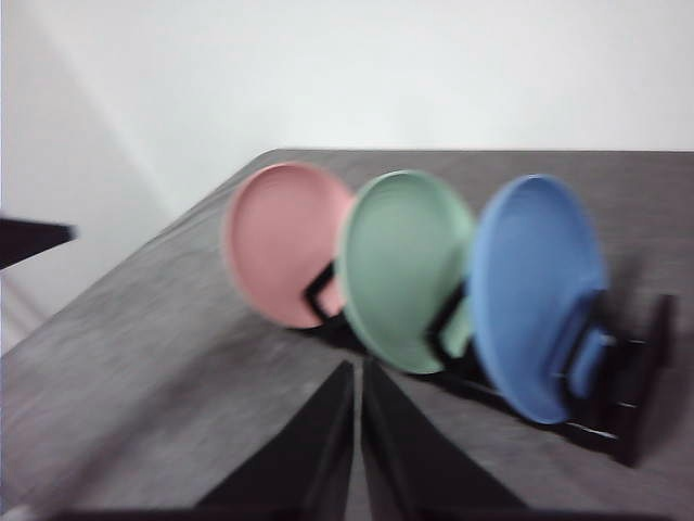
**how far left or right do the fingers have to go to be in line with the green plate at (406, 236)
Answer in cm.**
For the green plate at (406, 236): 5.1 centimeters right.

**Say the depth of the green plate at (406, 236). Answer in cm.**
It's roughly 49.3 centimeters from the lens.

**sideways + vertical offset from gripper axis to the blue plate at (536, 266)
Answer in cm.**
Go 15.8 centimeters right and 8.9 centimeters down.

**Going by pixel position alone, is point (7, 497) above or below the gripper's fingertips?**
In the camera image, point (7, 497) is below the gripper's fingertips.

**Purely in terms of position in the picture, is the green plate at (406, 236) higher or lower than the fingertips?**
In the picture, the green plate at (406, 236) appears higher than the fingertips.

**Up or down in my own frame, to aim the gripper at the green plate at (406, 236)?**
The gripper should go down.

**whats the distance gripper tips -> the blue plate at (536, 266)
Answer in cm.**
Estimated at 34.5 centimeters.

